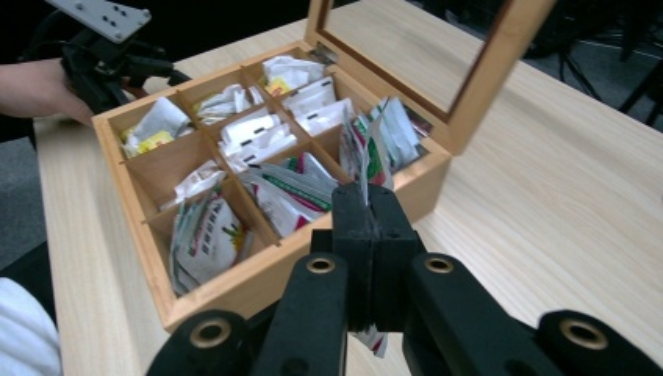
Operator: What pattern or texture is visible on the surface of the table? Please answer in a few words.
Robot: A pale wood grain.
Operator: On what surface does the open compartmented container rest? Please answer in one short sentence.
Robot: The container rests on a light-coloured table.
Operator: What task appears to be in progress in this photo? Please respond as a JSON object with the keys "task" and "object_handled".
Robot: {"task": "picking up or sorting packets at a compartmented wooden box", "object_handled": "a thin packet"}
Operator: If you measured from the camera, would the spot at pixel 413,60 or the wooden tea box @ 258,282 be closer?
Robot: the wooden tea box @ 258,282
